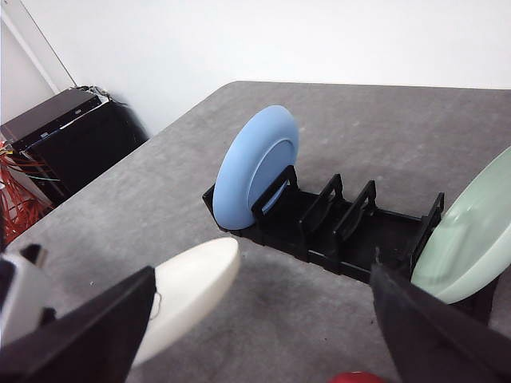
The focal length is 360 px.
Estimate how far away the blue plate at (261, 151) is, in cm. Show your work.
Physical size ≈ 18.3 cm
Edges: (216, 221), (289, 113)
Size in pixels = √((289 - 216)² + (221 - 113)²) = 130 px
Distance from the camera = focal length × physical size / size in pixels = 360 × 18.3 / 130 = 50.7 cm
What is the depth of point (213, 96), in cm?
108.9
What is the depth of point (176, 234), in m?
0.649
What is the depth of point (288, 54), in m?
0.928
